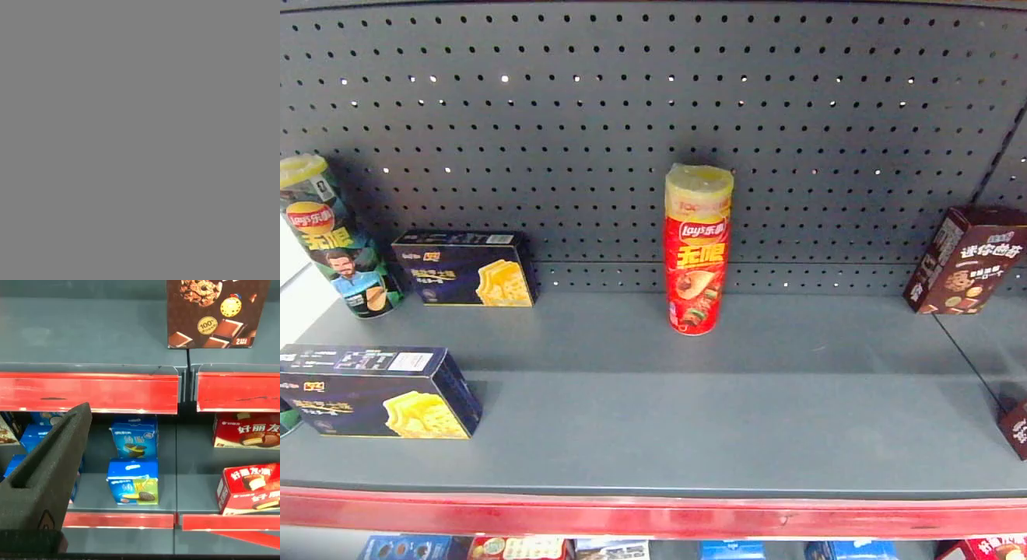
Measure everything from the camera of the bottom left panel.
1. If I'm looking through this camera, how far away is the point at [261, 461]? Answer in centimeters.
Looks like 60.7 cm.
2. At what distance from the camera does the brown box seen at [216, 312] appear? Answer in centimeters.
Somewhere near 23.3 cm.
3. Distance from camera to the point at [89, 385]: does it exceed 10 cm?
Yes
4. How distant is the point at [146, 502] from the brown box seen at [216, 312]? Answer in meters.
Estimated: 0.427 m.
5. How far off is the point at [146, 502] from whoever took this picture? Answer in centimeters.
About 55.3 cm from the camera.
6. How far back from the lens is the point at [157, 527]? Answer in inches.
That's 23.2 in.
